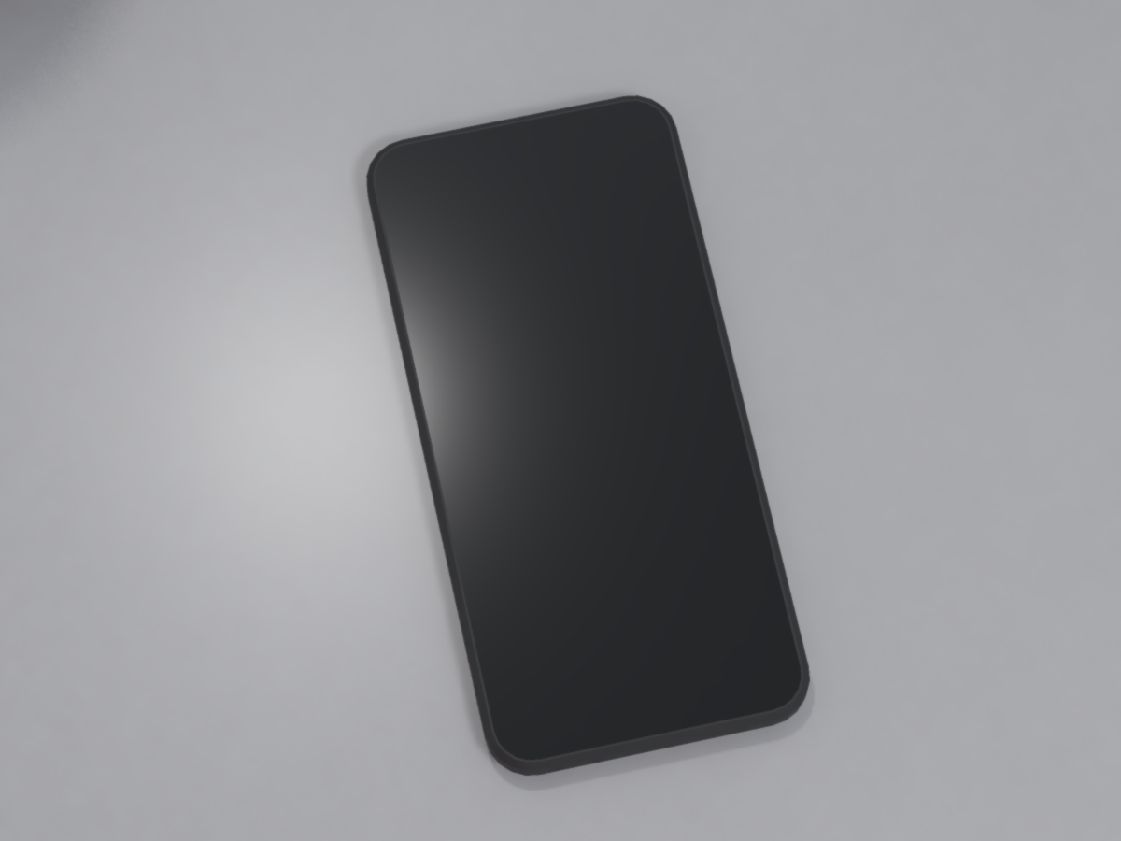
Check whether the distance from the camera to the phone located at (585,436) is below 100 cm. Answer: Yes
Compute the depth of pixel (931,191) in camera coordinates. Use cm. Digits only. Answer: 80.3
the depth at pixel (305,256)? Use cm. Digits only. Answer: 79.6
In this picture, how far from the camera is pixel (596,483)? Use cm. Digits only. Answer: 77.3
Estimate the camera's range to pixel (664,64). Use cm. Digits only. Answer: 81.1
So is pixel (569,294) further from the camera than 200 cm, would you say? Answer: No
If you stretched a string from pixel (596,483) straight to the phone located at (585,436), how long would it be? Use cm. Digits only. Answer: 1.1
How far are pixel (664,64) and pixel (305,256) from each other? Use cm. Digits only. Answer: 9.3
